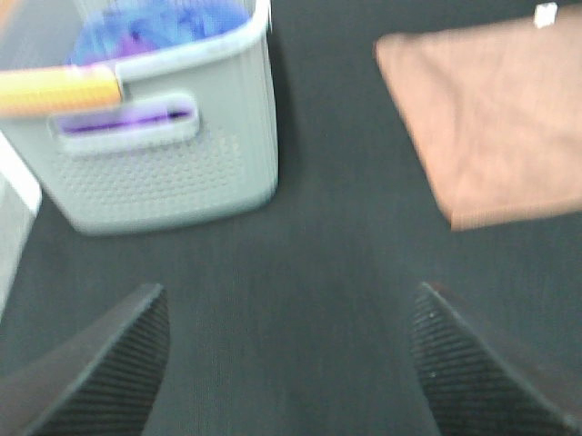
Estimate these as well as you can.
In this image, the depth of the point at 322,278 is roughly 16.6in.
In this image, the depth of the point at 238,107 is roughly 14.9in.
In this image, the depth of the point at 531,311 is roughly 15.1in.
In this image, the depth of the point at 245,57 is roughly 13.5in.
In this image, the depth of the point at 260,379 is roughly 14.4in.
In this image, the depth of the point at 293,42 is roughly 27.3in.
